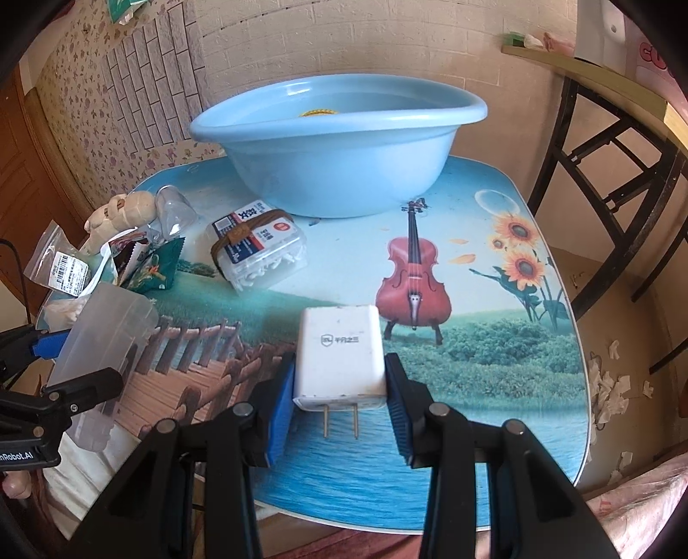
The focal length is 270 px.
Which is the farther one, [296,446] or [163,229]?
[163,229]

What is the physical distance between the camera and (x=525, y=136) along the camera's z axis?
0.53 meters

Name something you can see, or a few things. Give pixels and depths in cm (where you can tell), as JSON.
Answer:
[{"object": "black-framed shelf", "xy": [601, 128]}, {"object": "light blue basin", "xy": [339, 145], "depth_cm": 13.0}, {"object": "picture-printed table", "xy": [494, 301], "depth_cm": 14.9}, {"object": "white plug charger", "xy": [342, 357], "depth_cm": 10.8}]

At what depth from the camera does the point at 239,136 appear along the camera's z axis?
0.11 metres

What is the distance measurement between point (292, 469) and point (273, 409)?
5.0 centimetres

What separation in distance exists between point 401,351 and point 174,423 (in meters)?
0.11

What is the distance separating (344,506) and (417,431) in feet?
0.20

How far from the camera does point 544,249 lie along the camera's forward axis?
0.17 metres

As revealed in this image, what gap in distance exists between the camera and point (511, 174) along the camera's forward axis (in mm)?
645

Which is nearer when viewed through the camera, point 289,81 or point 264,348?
point 264,348

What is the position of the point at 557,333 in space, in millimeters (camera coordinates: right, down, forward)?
(142, 29, 129)

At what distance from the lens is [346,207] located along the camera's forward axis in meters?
0.19

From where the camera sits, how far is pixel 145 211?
22.3cm

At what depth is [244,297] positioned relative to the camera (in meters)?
0.17

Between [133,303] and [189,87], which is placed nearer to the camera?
[133,303]

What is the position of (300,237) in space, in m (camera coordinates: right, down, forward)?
(-0.024, -0.031, 0.152)

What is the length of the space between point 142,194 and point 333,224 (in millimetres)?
223

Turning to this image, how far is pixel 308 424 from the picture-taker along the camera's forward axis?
115 millimetres
